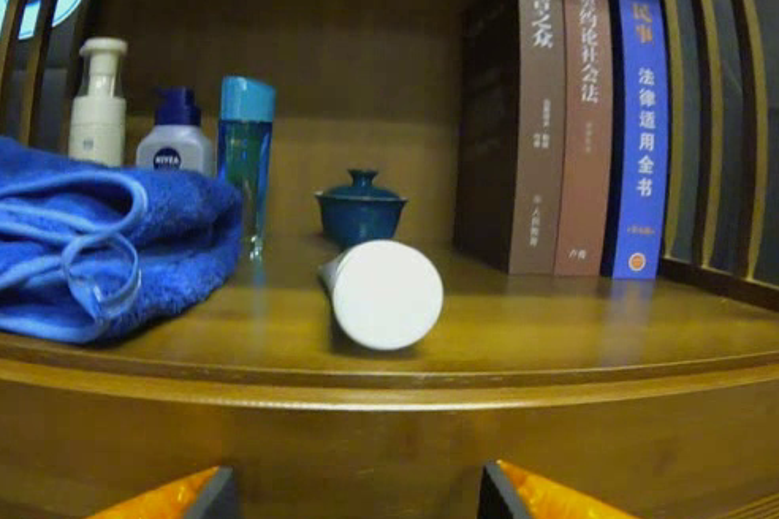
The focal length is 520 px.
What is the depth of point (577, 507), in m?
0.108
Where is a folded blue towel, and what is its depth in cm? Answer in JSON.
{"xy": [34, 234], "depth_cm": 15.5}
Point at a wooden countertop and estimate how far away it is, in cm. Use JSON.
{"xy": [570, 322], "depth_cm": 21.9}
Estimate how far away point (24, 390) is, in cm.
12.7
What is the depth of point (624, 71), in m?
0.316
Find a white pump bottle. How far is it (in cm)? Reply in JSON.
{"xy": [97, 100], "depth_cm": 33.0}
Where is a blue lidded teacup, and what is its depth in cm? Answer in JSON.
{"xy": [361, 211], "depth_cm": 37.6}
